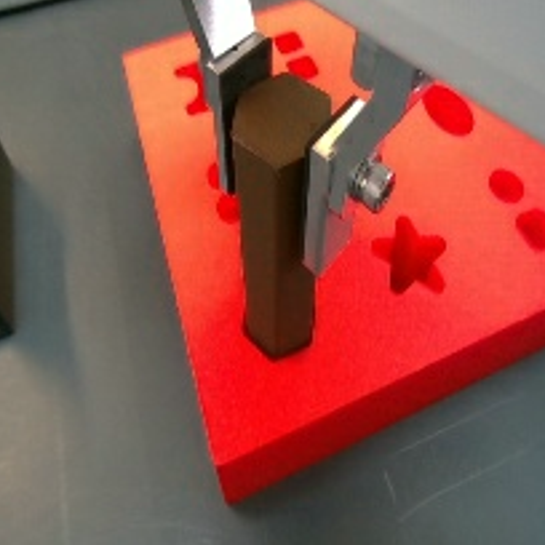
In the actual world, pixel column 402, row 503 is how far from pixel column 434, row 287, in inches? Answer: 3.2 in.
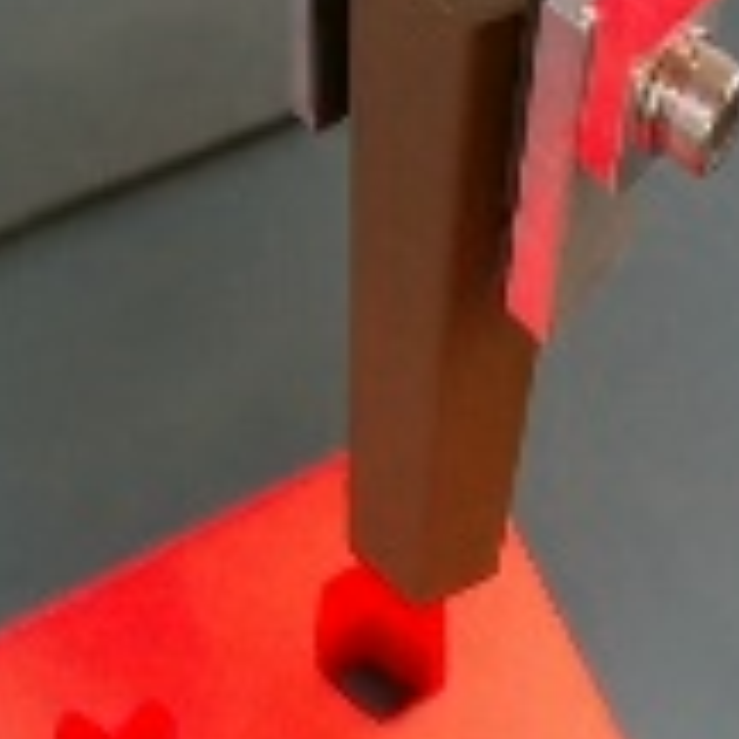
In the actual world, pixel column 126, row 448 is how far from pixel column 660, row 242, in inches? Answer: 8.2 in.
